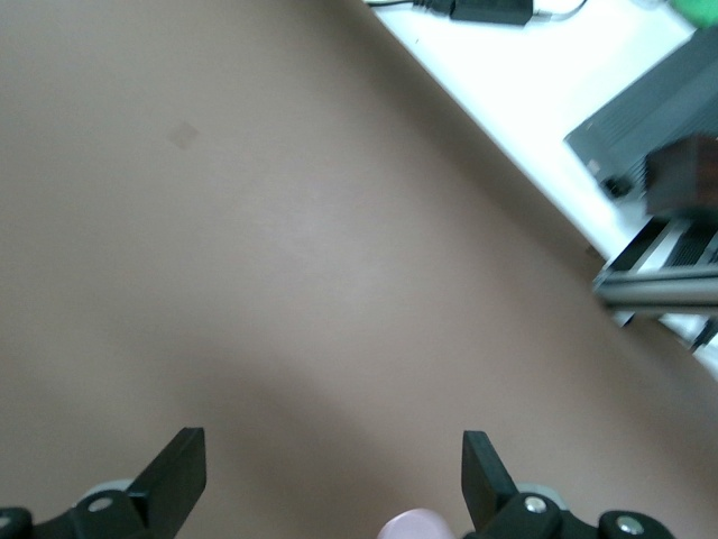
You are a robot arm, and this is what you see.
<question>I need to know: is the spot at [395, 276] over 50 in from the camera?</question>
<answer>no</answer>
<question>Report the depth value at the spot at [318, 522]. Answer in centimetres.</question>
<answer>roughly 50.2 cm</answer>
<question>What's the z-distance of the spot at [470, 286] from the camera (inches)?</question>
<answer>roughly 21.1 in</answer>
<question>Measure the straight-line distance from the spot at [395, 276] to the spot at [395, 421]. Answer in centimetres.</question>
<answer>roughly 17.3 cm</answer>
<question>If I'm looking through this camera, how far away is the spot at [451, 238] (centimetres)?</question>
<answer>roughly 53.7 cm</answer>
